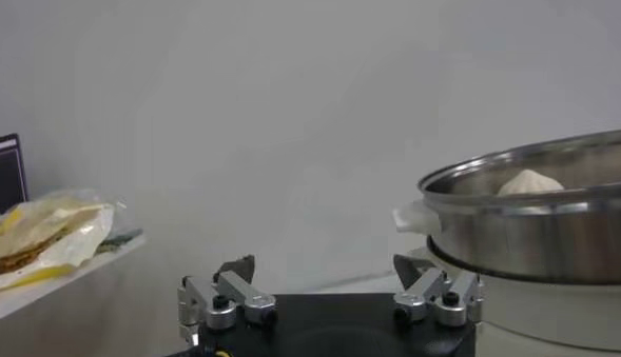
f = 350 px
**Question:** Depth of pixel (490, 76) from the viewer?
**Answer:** 649 millimetres

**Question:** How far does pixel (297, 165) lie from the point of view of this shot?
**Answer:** 701 millimetres

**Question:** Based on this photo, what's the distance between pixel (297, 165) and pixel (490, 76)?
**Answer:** 403 millimetres

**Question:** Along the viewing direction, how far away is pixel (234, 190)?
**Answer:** 718 millimetres

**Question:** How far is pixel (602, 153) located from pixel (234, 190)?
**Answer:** 601 millimetres

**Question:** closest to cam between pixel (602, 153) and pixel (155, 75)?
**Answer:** pixel (602, 153)

